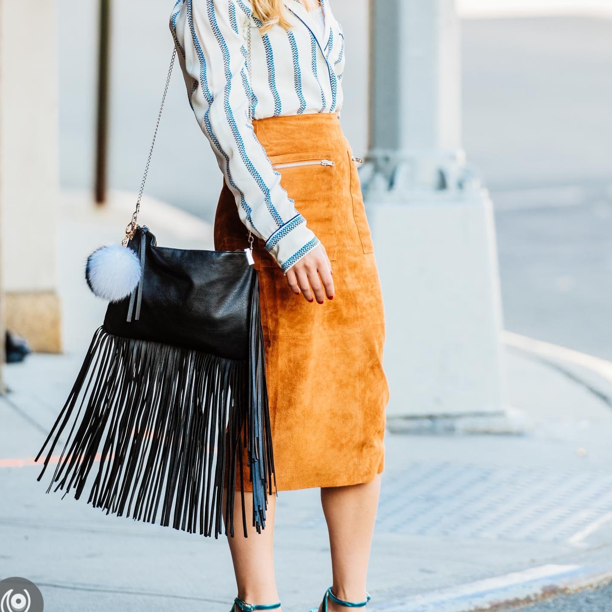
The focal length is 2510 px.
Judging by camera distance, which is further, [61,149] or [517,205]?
[61,149]

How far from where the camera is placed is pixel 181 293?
5.54m

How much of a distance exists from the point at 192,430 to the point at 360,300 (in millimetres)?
491

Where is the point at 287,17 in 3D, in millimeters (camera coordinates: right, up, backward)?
(-41, 638, -5561)

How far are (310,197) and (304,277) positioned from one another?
0.30m

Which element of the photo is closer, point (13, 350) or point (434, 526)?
point (434, 526)

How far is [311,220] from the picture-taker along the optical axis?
5.68 m

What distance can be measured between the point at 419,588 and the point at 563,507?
1.83 meters

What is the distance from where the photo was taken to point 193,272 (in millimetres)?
5510

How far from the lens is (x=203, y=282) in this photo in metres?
5.50

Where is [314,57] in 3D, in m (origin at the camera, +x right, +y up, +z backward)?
(0.02, 0.56, -5.66)

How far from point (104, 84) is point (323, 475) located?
2116 centimetres

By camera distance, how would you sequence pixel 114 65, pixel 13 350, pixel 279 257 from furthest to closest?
1. pixel 114 65
2. pixel 13 350
3. pixel 279 257

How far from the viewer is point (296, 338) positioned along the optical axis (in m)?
5.66

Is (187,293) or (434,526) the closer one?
(187,293)

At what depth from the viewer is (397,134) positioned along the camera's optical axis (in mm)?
11467

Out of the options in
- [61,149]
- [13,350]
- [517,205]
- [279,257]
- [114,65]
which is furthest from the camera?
[114,65]

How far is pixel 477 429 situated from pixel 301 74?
573cm

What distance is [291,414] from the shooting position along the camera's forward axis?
18.6 feet

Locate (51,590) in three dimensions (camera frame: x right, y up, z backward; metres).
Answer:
(-0.73, -0.81, -7.19)

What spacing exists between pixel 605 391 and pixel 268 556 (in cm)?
731

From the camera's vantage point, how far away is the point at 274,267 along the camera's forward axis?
18.6ft

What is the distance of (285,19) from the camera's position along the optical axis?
554 centimetres
